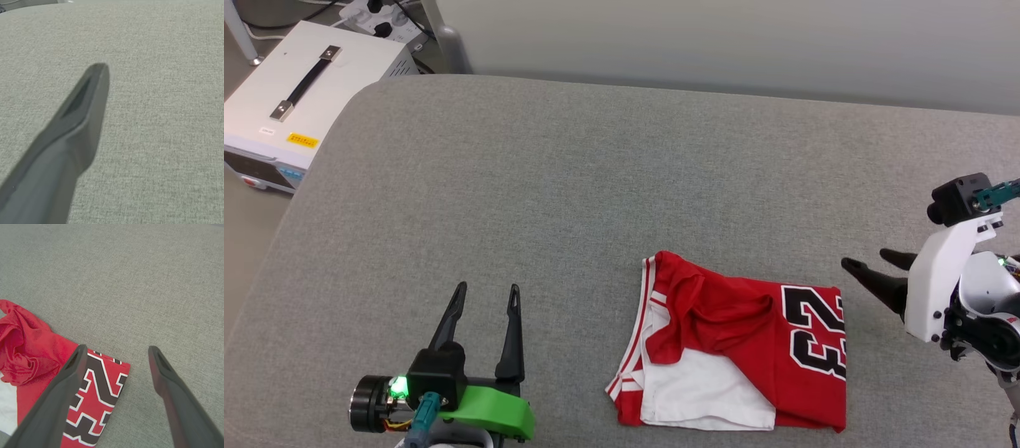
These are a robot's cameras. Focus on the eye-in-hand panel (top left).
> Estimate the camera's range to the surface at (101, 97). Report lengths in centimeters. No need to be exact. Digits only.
10
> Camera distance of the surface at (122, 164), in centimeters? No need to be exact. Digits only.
25
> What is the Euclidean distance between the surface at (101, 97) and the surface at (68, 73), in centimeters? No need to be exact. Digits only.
24
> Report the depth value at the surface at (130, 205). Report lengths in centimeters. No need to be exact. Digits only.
22
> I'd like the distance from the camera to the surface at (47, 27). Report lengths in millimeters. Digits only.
424
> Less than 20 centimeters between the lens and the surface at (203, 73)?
no
